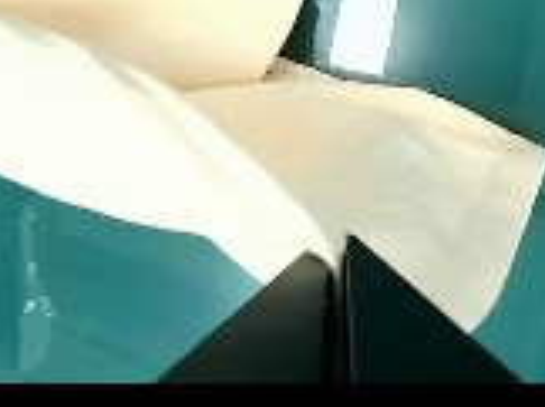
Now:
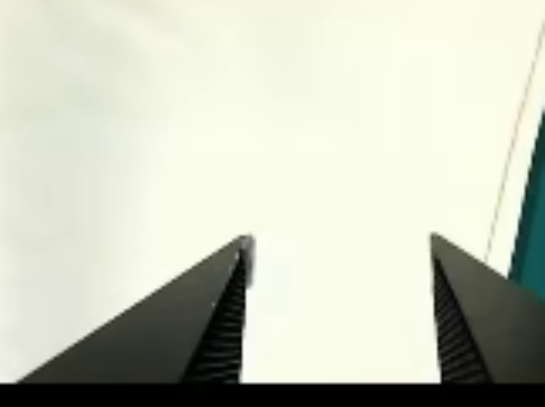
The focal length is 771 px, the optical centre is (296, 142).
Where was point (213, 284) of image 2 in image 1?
on the gripper
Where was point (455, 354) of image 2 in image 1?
on the gripper
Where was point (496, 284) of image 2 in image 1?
on the gripper
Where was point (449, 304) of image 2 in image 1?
on the gripper
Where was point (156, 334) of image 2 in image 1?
on the gripper
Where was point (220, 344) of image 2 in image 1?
on the gripper
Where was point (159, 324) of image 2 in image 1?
on the gripper
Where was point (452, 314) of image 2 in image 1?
on the gripper
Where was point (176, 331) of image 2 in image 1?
on the gripper
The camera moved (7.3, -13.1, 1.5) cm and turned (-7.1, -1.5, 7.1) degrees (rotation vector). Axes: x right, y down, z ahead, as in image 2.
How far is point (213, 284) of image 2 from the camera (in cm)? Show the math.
In image 1: it moves with the camera, so can't triangulate
Depth by eye ≈ 14.0 cm
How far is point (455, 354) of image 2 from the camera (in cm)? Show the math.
In image 1: it moves with the camera, so can't triangulate
Depth by eye ≈ 15.1 cm
